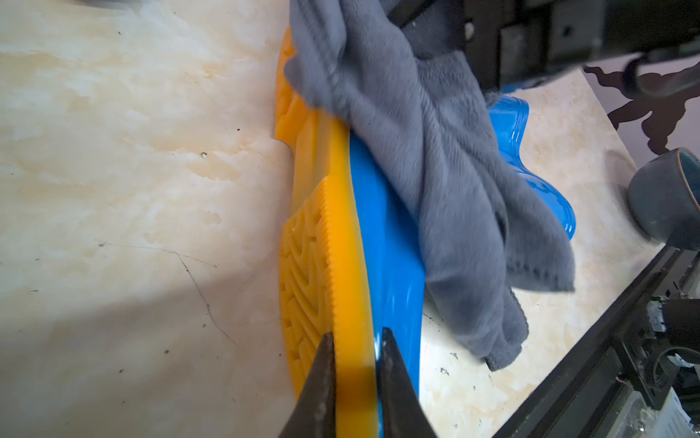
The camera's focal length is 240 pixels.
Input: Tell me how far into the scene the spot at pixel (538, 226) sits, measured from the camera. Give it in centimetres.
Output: Approx. 12.0 cm.
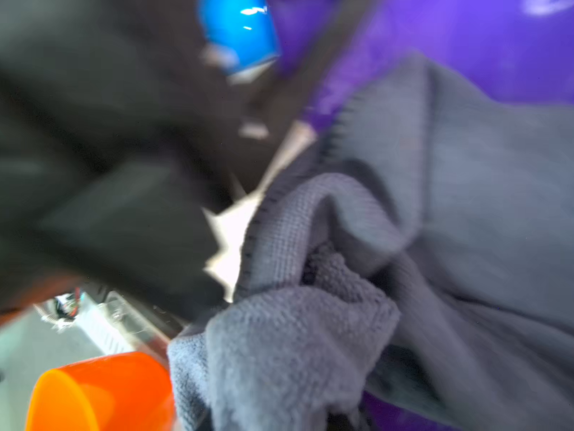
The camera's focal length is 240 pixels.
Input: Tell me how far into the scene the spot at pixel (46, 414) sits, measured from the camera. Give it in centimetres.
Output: Approx. 22.0 cm.
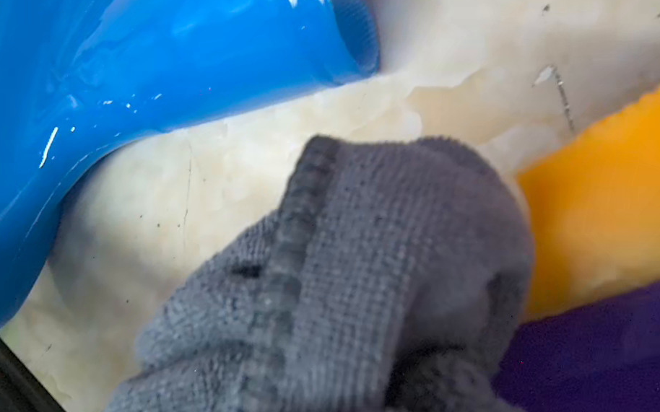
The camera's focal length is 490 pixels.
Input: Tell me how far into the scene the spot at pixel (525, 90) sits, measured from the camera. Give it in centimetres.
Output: Approx. 17.0 cm.
